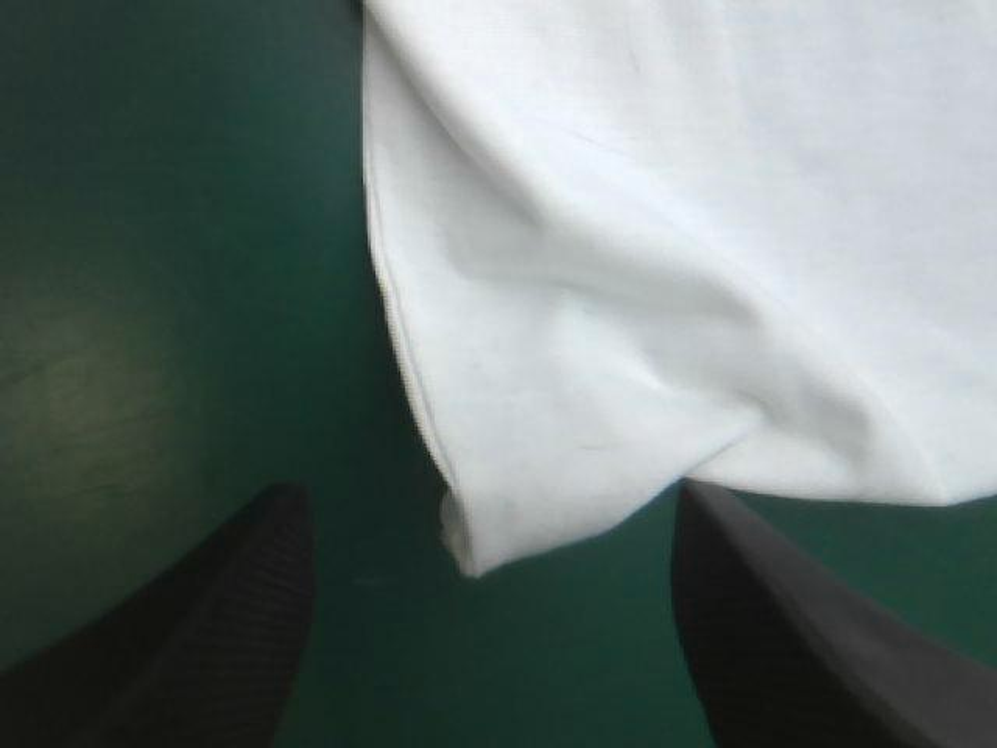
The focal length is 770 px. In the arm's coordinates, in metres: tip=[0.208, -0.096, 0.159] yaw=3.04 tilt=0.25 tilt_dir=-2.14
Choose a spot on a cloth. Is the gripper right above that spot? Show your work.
Cloth: pixel (683, 234)
Going straight down, the gripper lands at: (462, 414)
Error right in the image ≈ 0.059 m
Error up in the image ≈ 0.044 m
Image right, in the arm's axes = (cos(yaw), sin(yaw)) = (cos(3.04), sin(3.04)) = (-0.995, 0.101)
Image up, in the arm's axes = (-sin(yaw), cos(yaw)) = (-0.101, -0.995)
Move = error right × image right + error up × image up = 0.059 × (-0.995, 0.101) + 0.044 × (-0.101, -0.995) = (-0.063, -0.038) m
Target = tip + move = (0.208, -0.096) + (-0.063, -0.038) = (0.145, -0.134) m
Length of the move = √((-0.063)² + (-0.038)²) = 0.074 m
Lined up (within 0.02 m)? 0.074 ≥ 0.02, so no
